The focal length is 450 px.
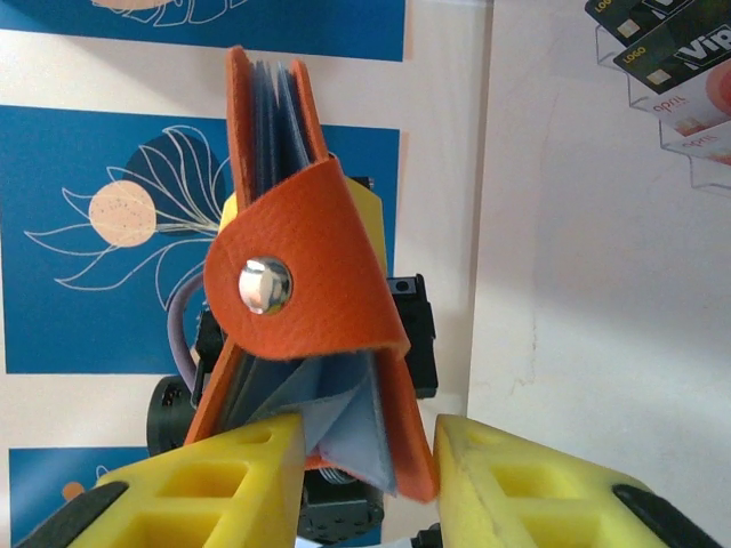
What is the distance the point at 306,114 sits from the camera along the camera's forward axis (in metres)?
0.094

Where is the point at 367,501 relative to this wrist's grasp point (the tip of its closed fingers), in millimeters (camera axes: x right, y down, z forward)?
(1, 103, 173)

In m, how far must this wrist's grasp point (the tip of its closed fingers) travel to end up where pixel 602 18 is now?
0.283

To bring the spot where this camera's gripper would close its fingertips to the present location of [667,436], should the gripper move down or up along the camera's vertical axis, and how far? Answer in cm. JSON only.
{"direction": "down", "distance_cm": 8.8}

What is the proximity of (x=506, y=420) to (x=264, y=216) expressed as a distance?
1.968 feet

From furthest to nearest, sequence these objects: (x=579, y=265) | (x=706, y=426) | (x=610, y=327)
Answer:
(x=579, y=265), (x=610, y=327), (x=706, y=426)

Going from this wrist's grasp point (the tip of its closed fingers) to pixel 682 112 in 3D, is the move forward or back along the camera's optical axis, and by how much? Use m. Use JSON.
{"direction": "forward", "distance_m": 0.163}

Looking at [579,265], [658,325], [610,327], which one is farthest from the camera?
[579,265]

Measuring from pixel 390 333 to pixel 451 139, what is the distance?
72.1cm

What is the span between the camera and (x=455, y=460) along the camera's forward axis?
7.3cm

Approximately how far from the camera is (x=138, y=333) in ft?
2.358

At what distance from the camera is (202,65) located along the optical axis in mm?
687

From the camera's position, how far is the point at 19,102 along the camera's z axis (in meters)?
0.665

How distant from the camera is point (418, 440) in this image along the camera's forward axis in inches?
3.32

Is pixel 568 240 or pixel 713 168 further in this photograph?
pixel 568 240

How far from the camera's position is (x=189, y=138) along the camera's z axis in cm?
69.6

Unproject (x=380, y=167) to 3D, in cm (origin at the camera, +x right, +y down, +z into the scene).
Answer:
(2.9, -17.5, 73.7)

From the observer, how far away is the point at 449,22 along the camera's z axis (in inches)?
28.53

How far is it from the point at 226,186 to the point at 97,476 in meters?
0.526

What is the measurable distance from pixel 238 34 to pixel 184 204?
0.276 metres

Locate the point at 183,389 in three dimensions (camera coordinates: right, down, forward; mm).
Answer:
(-101, 65, 250)

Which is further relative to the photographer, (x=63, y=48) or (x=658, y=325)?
(x=63, y=48)

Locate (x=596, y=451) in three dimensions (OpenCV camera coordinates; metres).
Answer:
(0.216, 0.165, 0.412)

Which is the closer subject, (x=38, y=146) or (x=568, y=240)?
(x=568, y=240)

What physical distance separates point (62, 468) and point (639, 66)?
3.017 feet

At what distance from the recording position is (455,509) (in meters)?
0.073

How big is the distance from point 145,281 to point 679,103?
707mm
